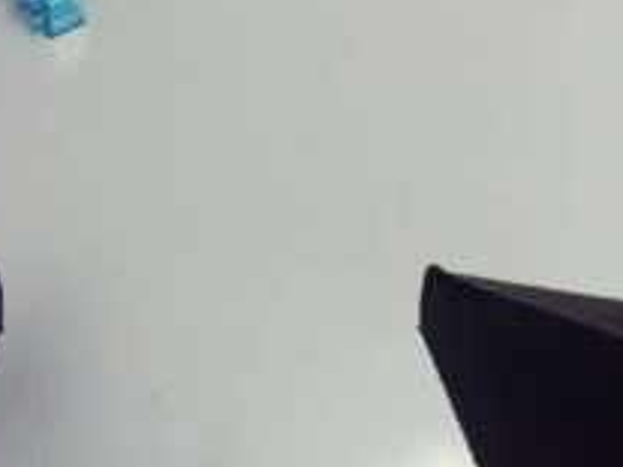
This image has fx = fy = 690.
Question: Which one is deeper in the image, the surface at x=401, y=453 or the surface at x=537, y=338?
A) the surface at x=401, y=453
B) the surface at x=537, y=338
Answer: A

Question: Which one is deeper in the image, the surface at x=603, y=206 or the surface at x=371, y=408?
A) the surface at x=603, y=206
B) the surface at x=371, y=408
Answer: A

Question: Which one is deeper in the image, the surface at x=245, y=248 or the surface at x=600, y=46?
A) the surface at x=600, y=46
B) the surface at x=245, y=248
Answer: A

